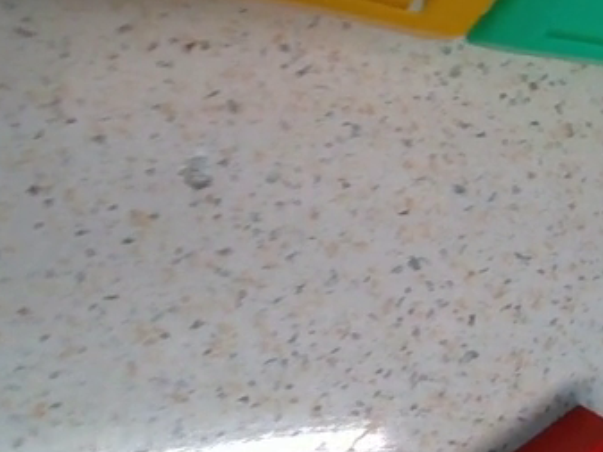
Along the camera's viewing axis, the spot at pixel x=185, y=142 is 17.8 cm out.
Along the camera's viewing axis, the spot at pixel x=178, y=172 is 17.9 cm out.
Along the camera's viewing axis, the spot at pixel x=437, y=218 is 21.1 cm out.
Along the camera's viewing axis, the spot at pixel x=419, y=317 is 21.5 cm out.
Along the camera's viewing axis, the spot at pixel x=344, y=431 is 21.2 cm out.
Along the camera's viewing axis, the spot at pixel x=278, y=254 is 19.3 cm out.
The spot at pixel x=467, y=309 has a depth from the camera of 22.1 cm.
